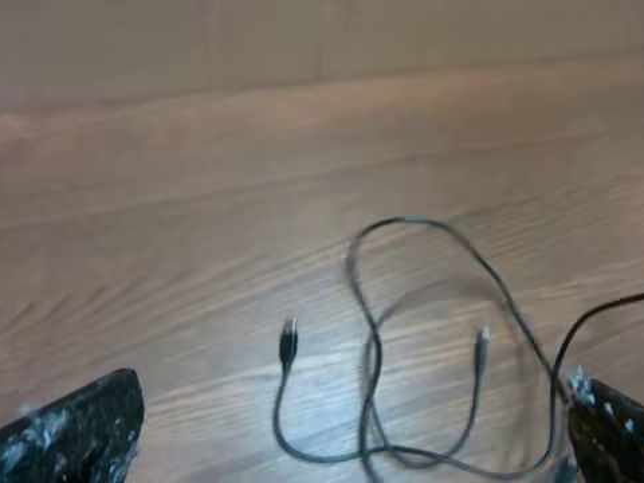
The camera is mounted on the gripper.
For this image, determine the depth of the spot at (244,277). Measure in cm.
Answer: roughly 46.9 cm
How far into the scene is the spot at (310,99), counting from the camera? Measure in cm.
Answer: roughly 60.6 cm
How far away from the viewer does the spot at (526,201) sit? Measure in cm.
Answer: roughly 55.2 cm
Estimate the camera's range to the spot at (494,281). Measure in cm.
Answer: roughly 49.0 cm
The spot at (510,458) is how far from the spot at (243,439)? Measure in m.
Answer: roughly 0.250 m
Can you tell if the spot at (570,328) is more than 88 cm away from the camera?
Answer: no
